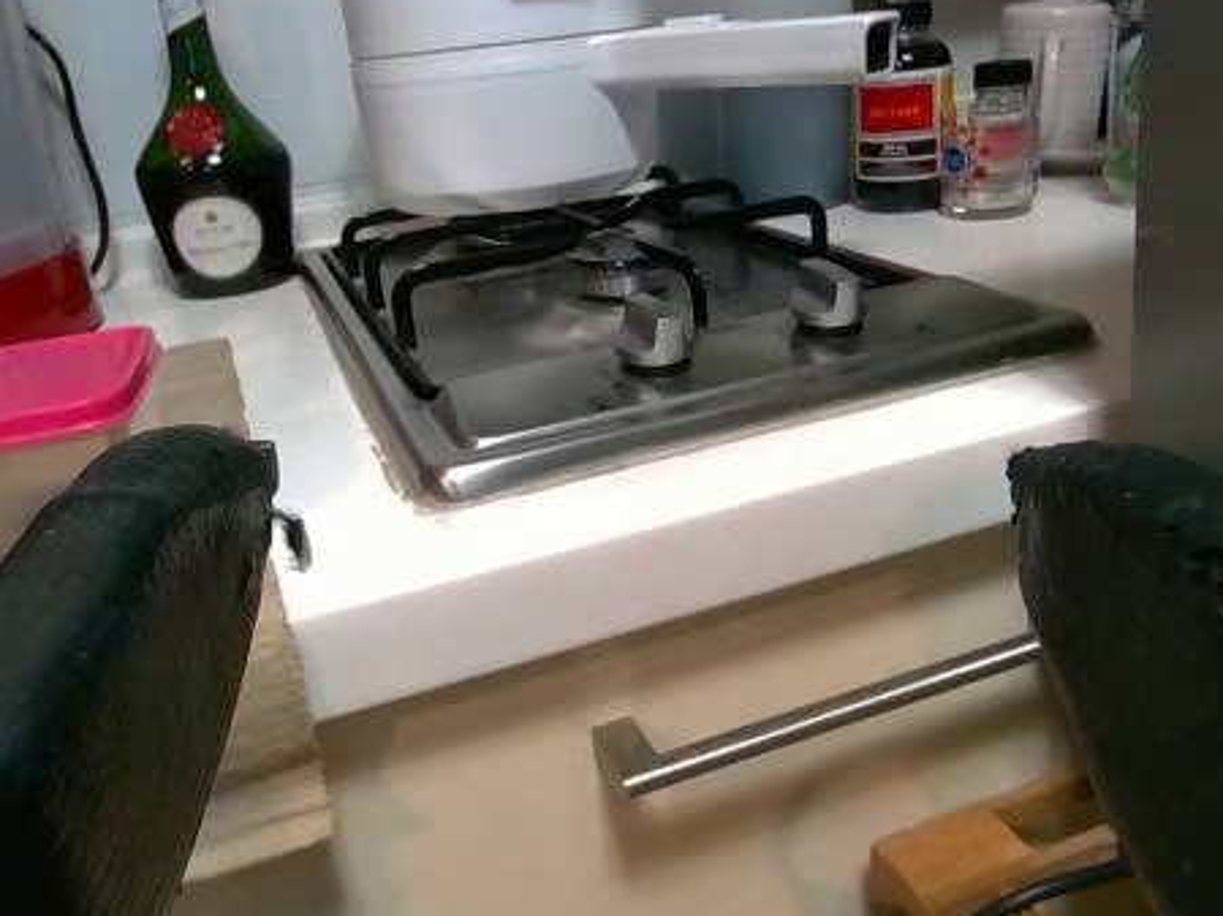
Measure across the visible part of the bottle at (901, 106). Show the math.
Actual span ≈ 6.2 cm
Opposite edges: (857, 106), (955, 106)
Span in pixels = 955 - 857 = 98 px
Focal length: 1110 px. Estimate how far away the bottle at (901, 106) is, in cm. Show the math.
Distance = focal length × actual span / span in pixels = 1110 × 6.2 / 98 = 70.2 cm
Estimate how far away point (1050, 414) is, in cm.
39.1
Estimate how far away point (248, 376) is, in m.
0.55
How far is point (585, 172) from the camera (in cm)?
63.8
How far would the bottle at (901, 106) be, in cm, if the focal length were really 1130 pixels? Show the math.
Distance = focal length × actual span / span in pixels = 1130 × 6.2 / 98 = 71.5 cm
